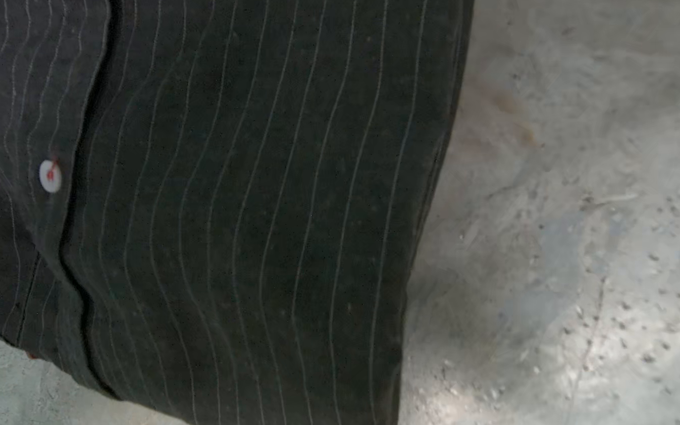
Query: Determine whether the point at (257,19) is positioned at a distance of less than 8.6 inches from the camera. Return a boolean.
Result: true
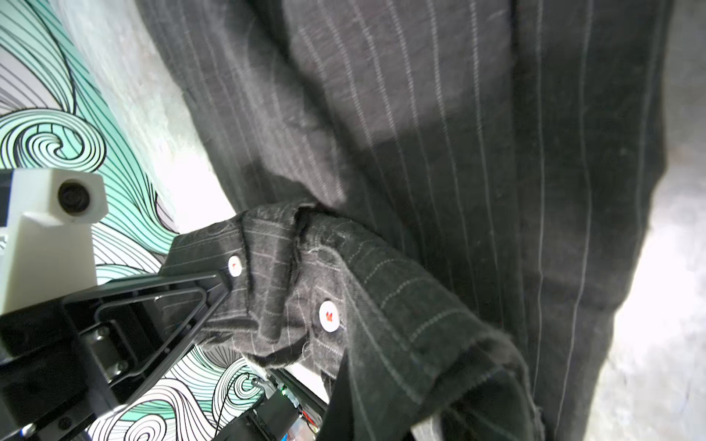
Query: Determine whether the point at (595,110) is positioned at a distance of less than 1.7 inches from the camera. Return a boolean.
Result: false
